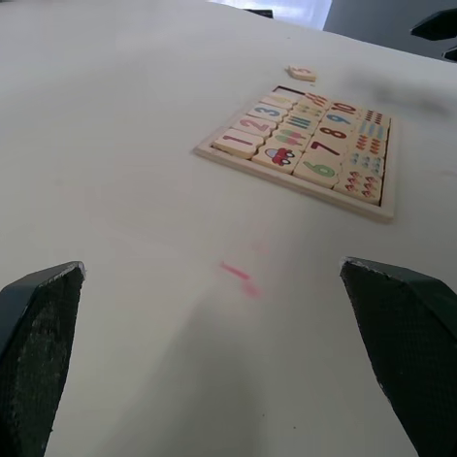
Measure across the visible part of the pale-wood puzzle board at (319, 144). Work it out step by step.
True span ≈ 12.6 cm
Edge pixels: (237, 114), (395, 172)
Apparent span = √((395 - 237)² + (172 - 114)²) = 168 px
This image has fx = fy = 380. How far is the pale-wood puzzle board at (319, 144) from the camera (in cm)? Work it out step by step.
Depth = focal length × true span / apparent span = 380 × 12.6 / 168 = 28.5 cm
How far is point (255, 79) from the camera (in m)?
0.41
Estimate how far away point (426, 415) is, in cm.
6.9
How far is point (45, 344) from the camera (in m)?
0.07
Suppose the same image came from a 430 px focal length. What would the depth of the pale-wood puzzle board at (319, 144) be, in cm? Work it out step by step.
Depth = focal length × true span / apparent span = 430 × 12.6 / 168 = 32.2 cm
